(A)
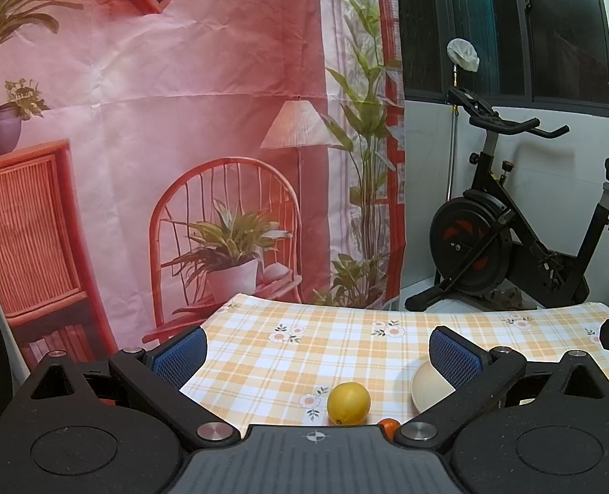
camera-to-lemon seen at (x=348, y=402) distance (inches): 16
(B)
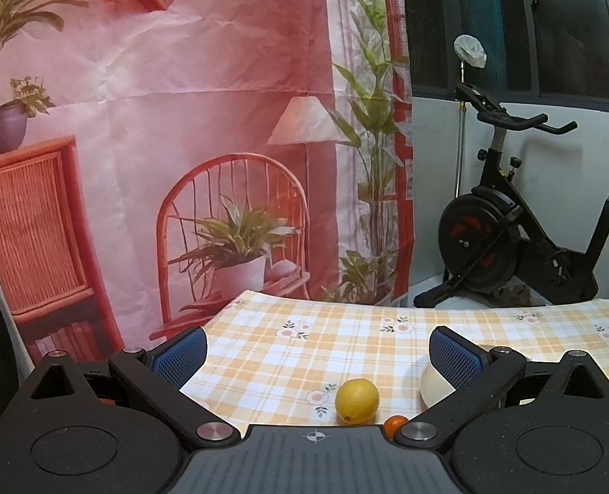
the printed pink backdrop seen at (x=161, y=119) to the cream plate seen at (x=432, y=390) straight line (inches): 26
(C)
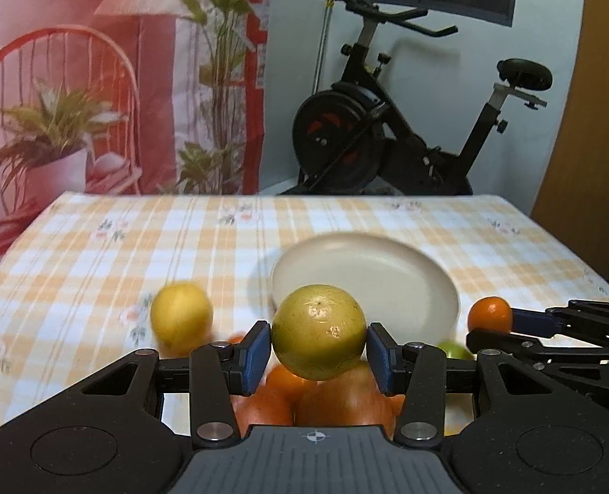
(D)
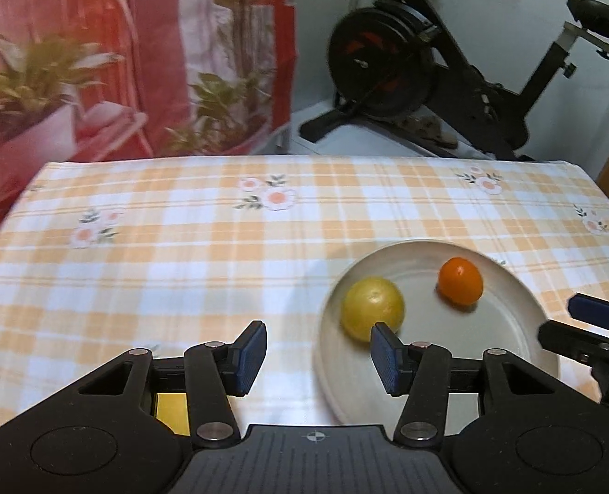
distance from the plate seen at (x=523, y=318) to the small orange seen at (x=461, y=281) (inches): 3
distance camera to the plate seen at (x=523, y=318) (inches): 10
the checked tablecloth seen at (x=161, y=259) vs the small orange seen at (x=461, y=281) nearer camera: small orange
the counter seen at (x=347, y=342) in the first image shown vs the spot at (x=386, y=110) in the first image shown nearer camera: counter seen at (x=347, y=342) in the first image shown
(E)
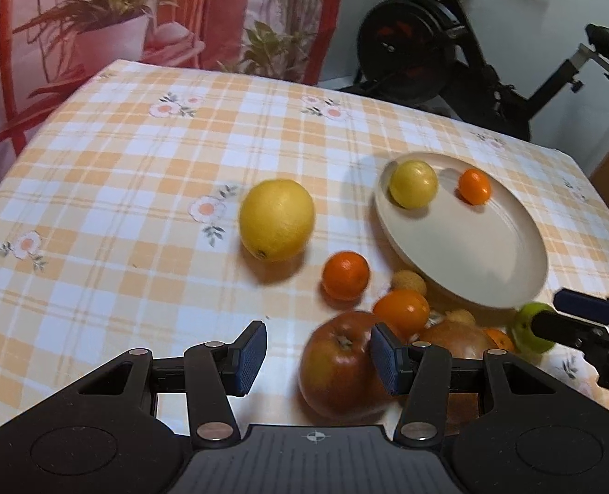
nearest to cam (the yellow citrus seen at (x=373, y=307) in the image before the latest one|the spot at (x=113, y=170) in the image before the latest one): yellow citrus seen at (x=373, y=307) in the image before the latest one
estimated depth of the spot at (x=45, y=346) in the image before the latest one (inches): 9
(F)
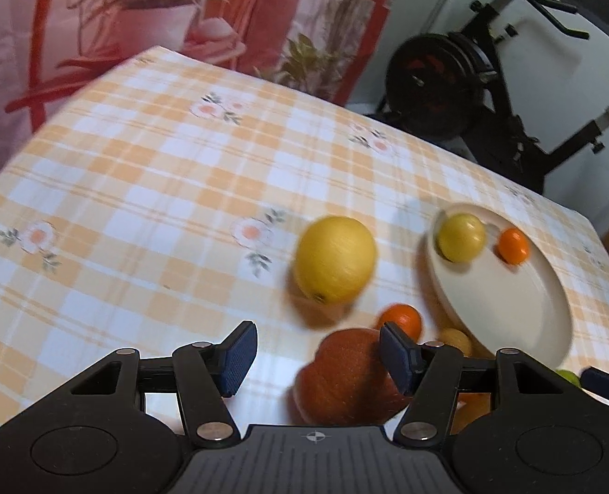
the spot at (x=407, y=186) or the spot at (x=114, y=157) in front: spot at (x=114, y=157)
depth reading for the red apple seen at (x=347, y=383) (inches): 6
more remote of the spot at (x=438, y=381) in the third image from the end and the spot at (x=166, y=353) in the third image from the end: spot at (x=166, y=353) in the third image from the end
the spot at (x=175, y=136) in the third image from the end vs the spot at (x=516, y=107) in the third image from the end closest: spot at (x=175, y=136) in the third image from the end
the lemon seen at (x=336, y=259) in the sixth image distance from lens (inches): 8
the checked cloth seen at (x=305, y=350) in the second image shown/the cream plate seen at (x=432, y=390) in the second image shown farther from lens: checked cloth
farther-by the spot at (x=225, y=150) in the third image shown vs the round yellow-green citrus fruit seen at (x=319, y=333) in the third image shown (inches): 33
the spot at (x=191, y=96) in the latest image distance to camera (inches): 14
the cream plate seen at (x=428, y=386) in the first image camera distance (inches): 18
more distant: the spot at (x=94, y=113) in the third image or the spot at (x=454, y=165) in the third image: spot at (x=454, y=165) in the third image
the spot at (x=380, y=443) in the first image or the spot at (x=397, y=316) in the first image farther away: spot at (x=397, y=316) in the first image
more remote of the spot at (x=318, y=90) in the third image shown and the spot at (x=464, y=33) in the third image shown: spot at (x=318, y=90) in the third image shown
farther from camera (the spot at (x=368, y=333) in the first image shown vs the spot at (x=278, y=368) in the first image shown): spot at (x=368, y=333) in the first image shown
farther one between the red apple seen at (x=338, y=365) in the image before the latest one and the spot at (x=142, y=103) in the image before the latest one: spot at (x=142, y=103) in the image before the latest one
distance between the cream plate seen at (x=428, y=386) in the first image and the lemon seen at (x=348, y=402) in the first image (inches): 6
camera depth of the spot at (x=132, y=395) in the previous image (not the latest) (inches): 3
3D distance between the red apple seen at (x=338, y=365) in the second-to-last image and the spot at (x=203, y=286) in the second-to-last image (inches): 5
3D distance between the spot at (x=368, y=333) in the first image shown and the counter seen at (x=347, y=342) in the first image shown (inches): 2
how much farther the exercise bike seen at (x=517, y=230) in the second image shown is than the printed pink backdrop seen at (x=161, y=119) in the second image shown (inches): 27
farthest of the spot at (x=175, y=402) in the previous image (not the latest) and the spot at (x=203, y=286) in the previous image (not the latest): spot at (x=203, y=286) in the previous image (not the latest)
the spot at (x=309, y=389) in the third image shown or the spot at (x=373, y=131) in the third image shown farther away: spot at (x=373, y=131) in the third image shown
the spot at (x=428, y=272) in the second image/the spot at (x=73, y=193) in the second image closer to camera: spot at (x=73, y=193) in the second image
